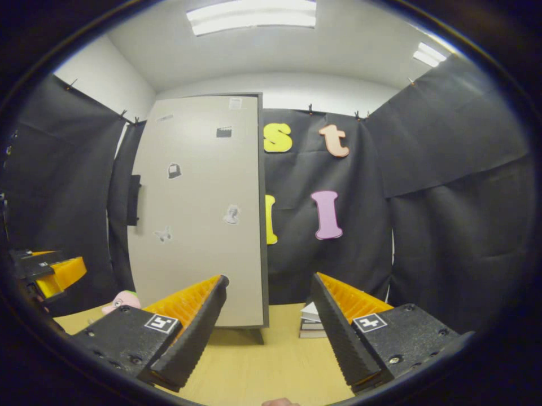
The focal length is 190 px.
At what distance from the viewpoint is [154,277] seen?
15.38 inches

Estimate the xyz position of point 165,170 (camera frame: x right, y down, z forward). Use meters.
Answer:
(-0.291, -0.104, 0.435)

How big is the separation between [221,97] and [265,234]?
517mm

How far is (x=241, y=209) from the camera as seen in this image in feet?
1.465

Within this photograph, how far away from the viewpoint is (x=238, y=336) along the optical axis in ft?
1.672

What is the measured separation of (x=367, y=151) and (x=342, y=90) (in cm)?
112.1

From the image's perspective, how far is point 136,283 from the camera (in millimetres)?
378

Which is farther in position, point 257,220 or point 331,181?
point 331,181

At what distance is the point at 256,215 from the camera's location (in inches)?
17.60

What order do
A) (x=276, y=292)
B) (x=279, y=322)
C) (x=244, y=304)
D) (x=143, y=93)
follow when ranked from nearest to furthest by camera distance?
(x=244, y=304) < (x=279, y=322) < (x=276, y=292) < (x=143, y=93)

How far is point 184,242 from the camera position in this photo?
41.8cm

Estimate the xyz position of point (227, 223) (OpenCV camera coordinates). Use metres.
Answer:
(-0.108, 0.058, 0.440)

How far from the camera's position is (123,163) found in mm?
901

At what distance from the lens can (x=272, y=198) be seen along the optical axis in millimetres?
977

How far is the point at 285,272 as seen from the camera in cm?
90.1

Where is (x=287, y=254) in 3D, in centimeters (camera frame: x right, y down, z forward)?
(8.9, 30.7, 91.4)

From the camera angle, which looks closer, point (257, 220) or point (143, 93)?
point (257, 220)

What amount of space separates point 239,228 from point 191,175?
20.5cm

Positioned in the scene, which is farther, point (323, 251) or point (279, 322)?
point (323, 251)

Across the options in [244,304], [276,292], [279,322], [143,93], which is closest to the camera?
[244,304]

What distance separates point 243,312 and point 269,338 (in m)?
0.255

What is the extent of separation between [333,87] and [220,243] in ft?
6.611

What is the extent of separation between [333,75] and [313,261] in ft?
7.184
